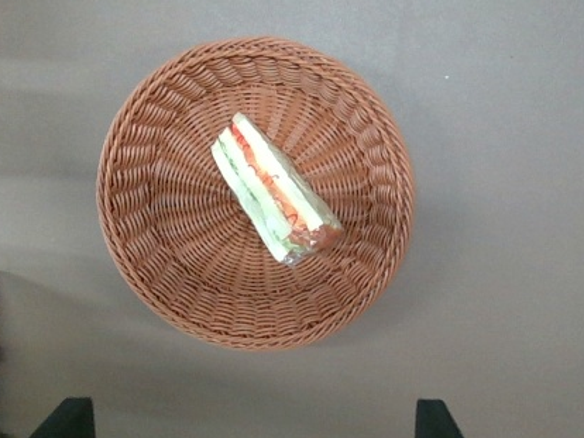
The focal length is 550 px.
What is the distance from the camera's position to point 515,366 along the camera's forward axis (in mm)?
585

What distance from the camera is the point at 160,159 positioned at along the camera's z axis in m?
0.542

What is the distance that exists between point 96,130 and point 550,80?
1.459 ft

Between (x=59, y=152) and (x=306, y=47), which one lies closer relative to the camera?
(x=306, y=47)

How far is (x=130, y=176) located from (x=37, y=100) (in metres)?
0.126

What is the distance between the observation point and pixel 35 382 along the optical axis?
0.620 m

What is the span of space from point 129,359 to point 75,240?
146mm

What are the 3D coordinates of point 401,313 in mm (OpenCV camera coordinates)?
(116, 101, 578)

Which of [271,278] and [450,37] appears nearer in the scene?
[450,37]

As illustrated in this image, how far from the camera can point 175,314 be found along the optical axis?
533 mm

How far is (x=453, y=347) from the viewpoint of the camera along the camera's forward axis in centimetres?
58.4

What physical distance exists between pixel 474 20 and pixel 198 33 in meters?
0.259

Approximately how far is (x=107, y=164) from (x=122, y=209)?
1.89 inches

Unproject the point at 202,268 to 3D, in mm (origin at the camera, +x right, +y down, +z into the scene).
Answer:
(-92, 51, 565)

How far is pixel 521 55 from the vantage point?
513mm

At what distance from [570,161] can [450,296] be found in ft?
0.587

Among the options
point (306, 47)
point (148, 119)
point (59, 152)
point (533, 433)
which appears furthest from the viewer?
point (533, 433)

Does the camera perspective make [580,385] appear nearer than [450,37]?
No

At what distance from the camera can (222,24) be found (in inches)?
20.55

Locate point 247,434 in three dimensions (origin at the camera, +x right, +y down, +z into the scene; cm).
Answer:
(-5.1, 24.8, 62.1)

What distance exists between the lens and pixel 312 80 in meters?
0.494

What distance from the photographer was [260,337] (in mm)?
535

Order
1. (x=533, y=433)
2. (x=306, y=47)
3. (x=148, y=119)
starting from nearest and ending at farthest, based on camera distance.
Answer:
1. (x=306, y=47)
2. (x=148, y=119)
3. (x=533, y=433)
